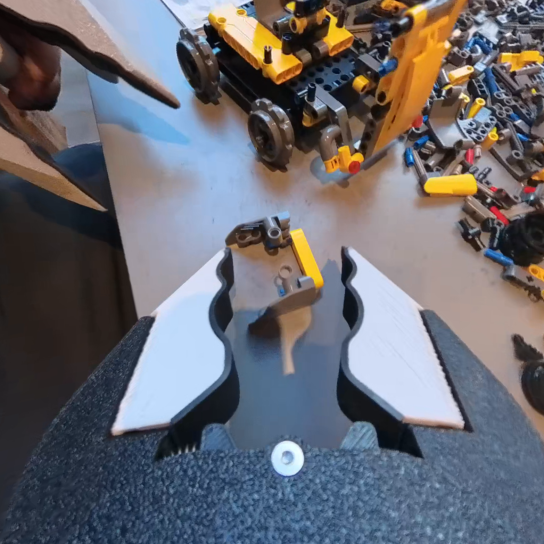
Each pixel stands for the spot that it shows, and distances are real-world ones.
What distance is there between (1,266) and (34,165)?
14.9 cm

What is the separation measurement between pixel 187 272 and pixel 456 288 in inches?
6.54

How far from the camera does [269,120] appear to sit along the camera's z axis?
0.554ft

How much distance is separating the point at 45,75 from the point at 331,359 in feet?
0.85

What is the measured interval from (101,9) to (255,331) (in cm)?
31.5

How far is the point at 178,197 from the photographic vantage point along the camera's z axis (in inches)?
7.53

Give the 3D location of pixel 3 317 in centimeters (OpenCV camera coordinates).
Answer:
(-21.0, 3.6, 23.4)

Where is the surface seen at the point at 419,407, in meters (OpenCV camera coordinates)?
(0.034, 0.031, 0.062)

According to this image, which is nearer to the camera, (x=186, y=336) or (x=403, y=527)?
(x=403, y=527)

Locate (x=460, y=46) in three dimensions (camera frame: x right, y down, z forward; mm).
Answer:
(169, -200, 244)

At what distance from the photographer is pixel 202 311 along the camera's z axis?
94 millimetres

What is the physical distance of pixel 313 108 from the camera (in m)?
0.17

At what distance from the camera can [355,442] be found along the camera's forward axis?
0.182ft

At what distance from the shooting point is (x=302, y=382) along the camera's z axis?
14.8cm

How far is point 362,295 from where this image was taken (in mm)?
99

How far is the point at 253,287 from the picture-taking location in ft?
0.55

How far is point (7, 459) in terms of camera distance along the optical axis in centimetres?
20.0

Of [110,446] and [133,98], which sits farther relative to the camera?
[133,98]

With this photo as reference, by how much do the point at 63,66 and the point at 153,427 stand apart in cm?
167.1

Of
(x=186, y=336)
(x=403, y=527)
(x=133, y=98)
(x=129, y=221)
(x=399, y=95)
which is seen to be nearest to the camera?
(x=403, y=527)

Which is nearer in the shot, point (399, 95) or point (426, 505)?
point (426, 505)

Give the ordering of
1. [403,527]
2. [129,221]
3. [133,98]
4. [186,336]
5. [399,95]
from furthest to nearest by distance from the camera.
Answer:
[133,98] → [129,221] → [399,95] → [186,336] → [403,527]

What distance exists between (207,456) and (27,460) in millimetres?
236
